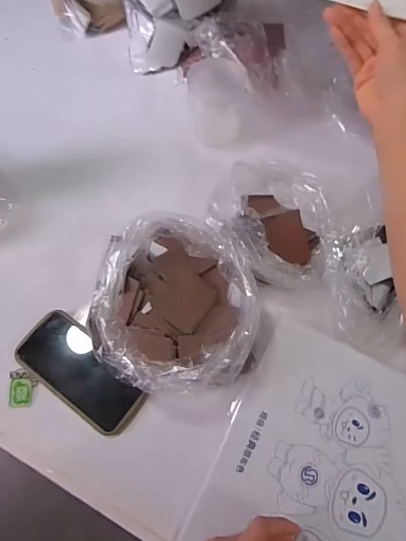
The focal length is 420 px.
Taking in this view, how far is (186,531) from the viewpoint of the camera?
448 mm

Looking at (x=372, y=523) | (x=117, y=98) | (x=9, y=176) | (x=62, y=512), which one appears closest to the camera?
(x=372, y=523)

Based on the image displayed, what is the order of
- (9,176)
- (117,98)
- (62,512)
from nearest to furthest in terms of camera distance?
(9,176)
(117,98)
(62,512)

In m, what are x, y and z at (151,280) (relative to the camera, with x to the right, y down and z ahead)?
(-0.065, 0.013, 0.529)

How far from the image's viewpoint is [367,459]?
1.533ft

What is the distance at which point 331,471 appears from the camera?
1.524ft

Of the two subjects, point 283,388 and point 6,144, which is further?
point 6,144

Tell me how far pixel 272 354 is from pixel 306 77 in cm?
51.9

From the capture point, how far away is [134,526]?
46.0 centimetres

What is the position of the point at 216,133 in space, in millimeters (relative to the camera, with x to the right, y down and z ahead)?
(22, -216, 655)

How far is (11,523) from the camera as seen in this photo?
1.12 m

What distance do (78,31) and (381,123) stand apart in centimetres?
61.9

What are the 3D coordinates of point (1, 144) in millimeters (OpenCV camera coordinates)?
(-323, -203, 666)

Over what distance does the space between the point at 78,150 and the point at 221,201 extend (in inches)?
10.28

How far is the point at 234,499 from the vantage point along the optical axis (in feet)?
1.48

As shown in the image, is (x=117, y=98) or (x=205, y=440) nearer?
(x=205, y=440)

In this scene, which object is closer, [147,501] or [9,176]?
[147,501]

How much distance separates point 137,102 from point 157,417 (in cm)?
50.8

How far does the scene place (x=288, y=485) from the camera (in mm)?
459

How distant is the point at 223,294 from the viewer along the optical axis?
0.54m

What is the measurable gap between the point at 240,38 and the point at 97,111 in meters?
0.26

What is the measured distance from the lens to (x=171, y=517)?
0.46 meters

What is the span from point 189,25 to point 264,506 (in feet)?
2.24
